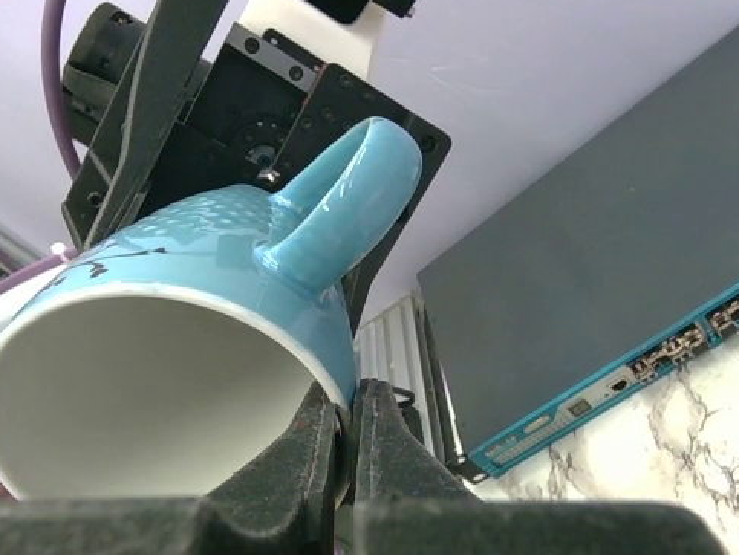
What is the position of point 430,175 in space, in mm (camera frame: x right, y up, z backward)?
(25, 42, -252)

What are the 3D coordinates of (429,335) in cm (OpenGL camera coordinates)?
(7.2, -7.0, -71.9)

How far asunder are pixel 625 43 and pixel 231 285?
62.6 centimetres

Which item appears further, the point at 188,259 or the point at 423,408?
the point at 423,408

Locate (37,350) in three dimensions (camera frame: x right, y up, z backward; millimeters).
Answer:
(-74, -16, -133)

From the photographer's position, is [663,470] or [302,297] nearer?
[302,297]

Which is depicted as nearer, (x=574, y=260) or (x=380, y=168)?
(x=380, y=168)

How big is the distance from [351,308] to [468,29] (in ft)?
1.591

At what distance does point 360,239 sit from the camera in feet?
0.413

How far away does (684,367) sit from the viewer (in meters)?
0.456

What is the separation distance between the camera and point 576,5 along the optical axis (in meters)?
0.599

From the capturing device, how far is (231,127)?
0.247m

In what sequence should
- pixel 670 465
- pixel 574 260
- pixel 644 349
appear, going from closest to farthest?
pixel 670 465, pixel 644 349, pixel 574 260

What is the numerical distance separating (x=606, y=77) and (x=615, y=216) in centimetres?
17.6

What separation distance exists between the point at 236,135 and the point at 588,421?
1.234ft

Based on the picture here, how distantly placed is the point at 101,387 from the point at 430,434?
0.490 metres

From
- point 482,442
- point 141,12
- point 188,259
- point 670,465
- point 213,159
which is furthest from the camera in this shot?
point 141,12

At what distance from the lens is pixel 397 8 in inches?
9.74

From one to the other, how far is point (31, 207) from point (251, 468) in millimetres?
730

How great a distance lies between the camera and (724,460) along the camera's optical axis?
0.390 metres

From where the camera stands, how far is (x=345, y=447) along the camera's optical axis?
0.126 metres

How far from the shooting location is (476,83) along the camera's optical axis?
0.640m

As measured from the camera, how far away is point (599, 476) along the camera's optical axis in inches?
17.62
